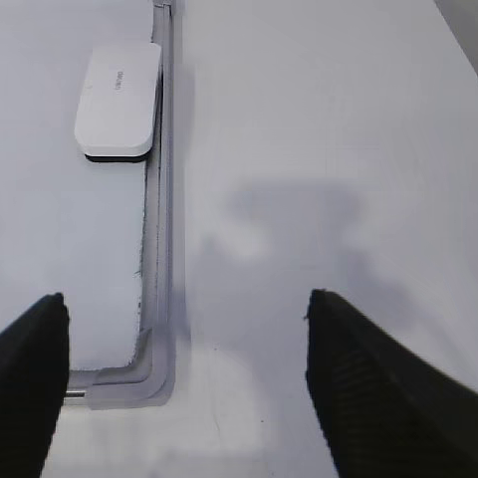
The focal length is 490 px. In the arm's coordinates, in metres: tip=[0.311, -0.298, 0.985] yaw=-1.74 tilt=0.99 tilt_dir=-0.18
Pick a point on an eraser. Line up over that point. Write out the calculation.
Eraser: at (119, 98)
Going straight down, the gripper lands at: (180, 443)
Offset right in the image ≈ -0.046 m
Offset up in the image ≈ 0.258 m
Image right, in the arm's axes = (cos(yaw), sin(yaw)) = (cos(-1.74), sin(-1.74)) = (-0.168, -0.986)
Image up, in the arm's axes = (-sin(yaw), cos(yaw)) = (0.986, -0.168)
Move = offset right · image right + offset up · image up = -0.046 · (-0.168, -0.986) + 0.258 · (0.986, -0.168) = (0.262, 0.002) m
New position = tip + move = (0.311, -0.298) + (0.262, 0.002) = (0.573, -0.296) m
Distance to move = √(0.262² + 0.002²) = 0.262 m
Lined up before the move (within 0.02 m)? 0.262 ≥ 0.02, so no
